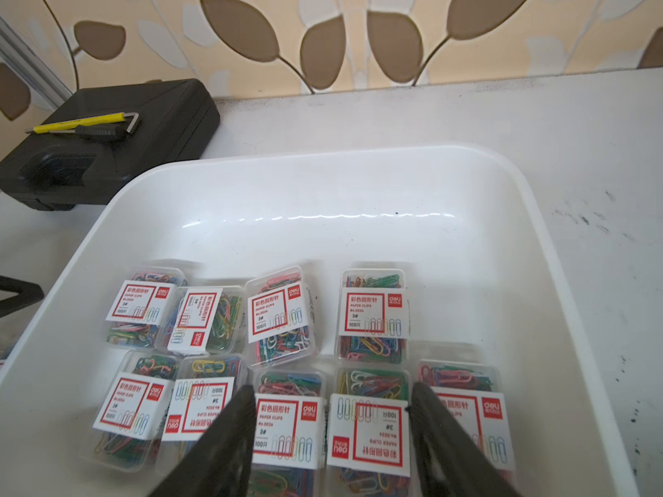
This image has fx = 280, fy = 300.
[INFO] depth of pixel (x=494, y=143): 12.3 inches
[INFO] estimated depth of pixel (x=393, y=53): 15.6 inches
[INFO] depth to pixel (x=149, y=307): 10.0 inches
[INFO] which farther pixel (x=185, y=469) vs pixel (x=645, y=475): pixel (x=645, y=475)
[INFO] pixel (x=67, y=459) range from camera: 8.1 inches
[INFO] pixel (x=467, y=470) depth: 2.5 inches
